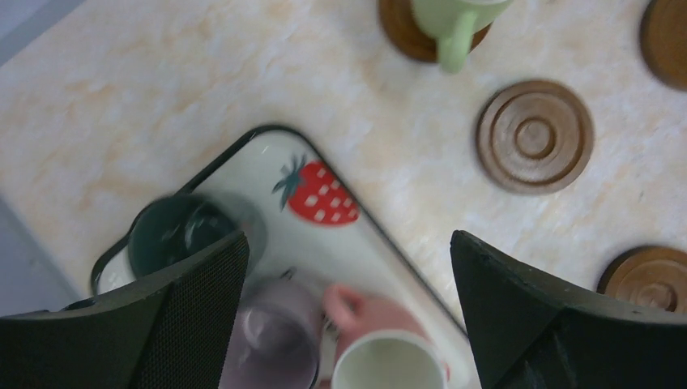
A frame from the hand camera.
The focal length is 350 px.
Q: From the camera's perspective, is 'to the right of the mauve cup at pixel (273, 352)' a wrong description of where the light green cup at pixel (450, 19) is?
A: no
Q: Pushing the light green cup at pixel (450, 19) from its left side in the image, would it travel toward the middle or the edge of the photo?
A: the edge
